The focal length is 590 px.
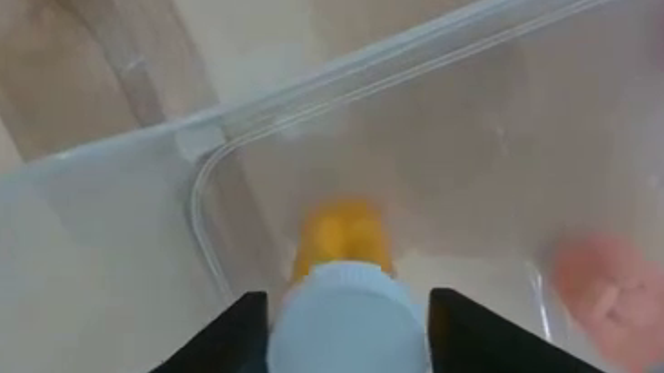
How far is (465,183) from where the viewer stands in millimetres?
157

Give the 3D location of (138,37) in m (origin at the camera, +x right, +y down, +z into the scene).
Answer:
(-0.051, -0.039, 0.155)

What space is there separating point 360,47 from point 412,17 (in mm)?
15

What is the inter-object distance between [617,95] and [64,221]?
152mm

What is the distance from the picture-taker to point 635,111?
0.152 m

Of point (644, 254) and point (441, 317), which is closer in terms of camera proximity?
point (441, 317)

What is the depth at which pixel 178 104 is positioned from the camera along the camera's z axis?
0.158 meters

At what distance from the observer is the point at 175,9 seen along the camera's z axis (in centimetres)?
15.4

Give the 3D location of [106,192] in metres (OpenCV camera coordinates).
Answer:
(-0.064, 0.002, 0.163)

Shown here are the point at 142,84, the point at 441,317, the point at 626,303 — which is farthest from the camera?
the point at 142,84

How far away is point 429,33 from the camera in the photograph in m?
0.152

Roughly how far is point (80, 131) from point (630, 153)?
14.5 cm

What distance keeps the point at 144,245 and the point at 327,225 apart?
0.056 m

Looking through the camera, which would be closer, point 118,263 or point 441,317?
point 441,317

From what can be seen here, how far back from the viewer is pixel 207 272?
166 mm

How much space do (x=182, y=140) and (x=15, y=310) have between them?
0.075 metres

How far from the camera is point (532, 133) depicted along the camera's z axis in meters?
0.154

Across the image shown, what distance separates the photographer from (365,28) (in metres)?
0.152

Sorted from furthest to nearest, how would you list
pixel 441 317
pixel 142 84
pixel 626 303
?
pixel 142 84, pixel 626 303, pixel 441 317

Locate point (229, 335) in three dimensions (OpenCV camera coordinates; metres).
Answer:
(-0.015, 0.021, 0.083)

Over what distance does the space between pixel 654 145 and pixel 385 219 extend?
7.0 centimetres

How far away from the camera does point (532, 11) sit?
0.149 meters

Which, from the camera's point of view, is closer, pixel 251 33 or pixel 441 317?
pixel 441 317
